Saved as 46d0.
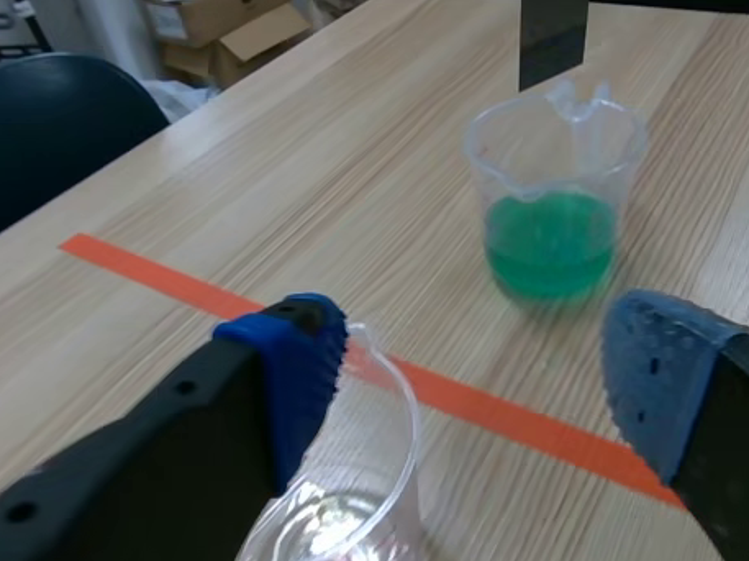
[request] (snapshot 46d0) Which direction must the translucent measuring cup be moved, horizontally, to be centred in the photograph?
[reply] left
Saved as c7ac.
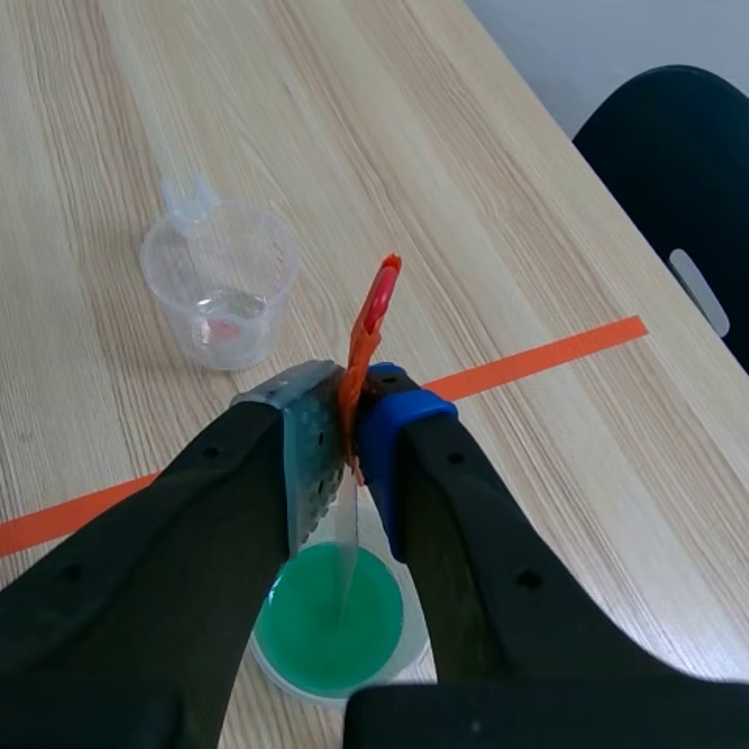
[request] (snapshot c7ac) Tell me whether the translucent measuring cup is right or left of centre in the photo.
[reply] left
